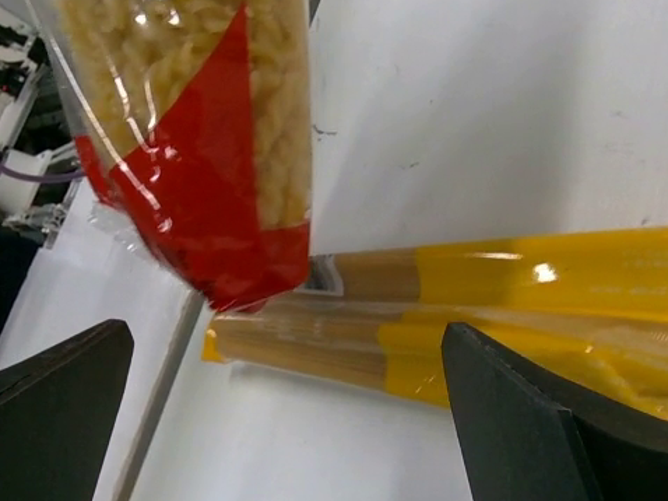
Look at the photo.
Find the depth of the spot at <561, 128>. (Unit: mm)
238mm
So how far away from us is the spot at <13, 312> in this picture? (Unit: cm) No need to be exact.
84cm
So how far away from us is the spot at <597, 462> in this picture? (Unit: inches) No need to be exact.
3in
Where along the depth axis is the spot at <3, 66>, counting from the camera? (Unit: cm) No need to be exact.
335cm
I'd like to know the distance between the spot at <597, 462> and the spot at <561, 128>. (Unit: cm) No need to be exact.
19cm
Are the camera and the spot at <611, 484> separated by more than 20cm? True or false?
false
